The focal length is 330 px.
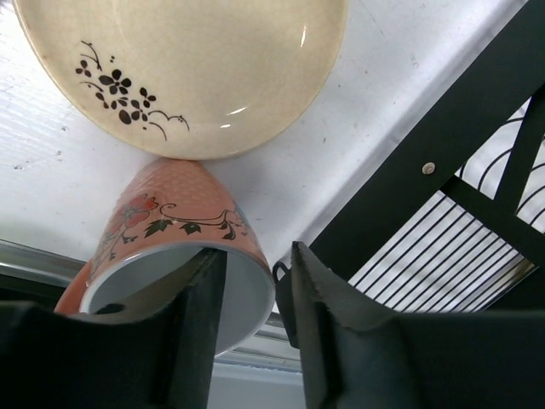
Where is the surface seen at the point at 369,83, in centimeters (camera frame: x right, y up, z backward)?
(6.5, 8.2, -22.0)

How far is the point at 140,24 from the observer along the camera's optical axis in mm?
164

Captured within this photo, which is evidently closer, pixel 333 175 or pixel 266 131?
pixel 266 131

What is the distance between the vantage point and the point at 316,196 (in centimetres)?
26.2

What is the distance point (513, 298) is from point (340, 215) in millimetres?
281

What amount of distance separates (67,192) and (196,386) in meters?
0.165

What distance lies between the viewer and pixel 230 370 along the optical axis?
0.363 meters

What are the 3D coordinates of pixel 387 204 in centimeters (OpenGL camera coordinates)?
(7.6, 0.1, -21.6)

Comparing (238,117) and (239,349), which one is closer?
(238,117)

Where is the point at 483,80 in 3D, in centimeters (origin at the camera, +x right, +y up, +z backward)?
(12.6, 7.5, -19.7)

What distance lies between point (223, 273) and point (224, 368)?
26.5 centimetres

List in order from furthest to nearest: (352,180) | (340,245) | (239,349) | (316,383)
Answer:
(239,349)
(352,180)
(340,245)
(316,383)

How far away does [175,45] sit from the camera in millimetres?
173

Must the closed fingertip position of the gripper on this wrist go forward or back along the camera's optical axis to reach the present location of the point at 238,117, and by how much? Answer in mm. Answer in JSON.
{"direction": "forward", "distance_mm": 52}

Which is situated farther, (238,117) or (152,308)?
(238,117)

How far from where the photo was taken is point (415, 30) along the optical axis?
0.208m

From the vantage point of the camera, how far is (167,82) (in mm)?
182

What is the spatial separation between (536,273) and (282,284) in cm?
30.6

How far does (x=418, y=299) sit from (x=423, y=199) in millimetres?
242

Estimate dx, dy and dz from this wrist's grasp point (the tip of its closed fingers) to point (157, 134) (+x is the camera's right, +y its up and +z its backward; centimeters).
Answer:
(-5.9, 5.9, -4.0)

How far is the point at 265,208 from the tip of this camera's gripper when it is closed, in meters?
0.107

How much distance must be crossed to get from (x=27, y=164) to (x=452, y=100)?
258mm

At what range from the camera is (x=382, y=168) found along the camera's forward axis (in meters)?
0.232

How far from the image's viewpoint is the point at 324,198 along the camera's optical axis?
0.873 ft

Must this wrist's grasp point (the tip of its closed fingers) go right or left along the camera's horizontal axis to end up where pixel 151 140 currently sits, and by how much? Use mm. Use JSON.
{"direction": "left", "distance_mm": 62}

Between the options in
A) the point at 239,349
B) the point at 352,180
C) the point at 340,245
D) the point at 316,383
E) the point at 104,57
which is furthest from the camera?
the point at 239,349

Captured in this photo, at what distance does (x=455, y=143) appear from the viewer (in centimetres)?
19.4
